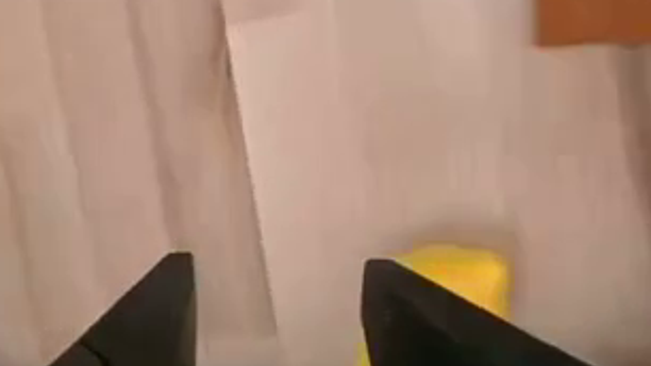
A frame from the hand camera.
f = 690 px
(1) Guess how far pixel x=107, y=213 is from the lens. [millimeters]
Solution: about 311 millimeters
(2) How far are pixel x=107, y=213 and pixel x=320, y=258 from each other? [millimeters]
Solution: about 105 millimeters
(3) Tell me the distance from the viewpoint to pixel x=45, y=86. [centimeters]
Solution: about 31.0 centimeters
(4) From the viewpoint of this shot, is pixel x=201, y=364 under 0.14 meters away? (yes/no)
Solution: no
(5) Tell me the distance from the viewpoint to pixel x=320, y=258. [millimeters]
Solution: about 279 millimeters
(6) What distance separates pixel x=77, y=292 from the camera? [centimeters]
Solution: about 32.7 centimeters
